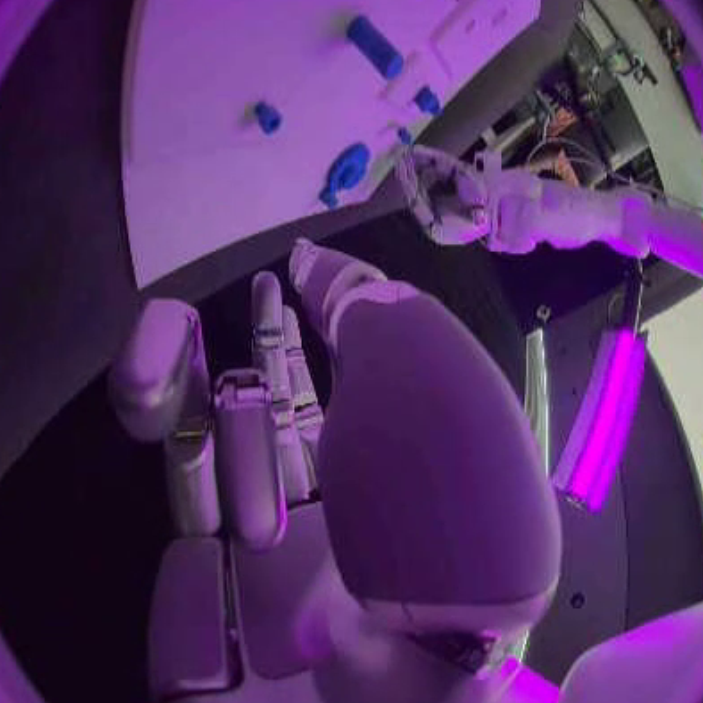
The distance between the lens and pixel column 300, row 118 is 156 millimetres.
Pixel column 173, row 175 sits 113 millimetres from the camera.
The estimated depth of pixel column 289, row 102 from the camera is 135 millimetres.
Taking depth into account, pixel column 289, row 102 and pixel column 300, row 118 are 21 millimetres apart.
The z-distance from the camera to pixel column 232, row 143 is 131 millimetres.
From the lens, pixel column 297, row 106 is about 142 millimetres away.
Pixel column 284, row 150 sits 176 millimetres from the camera.
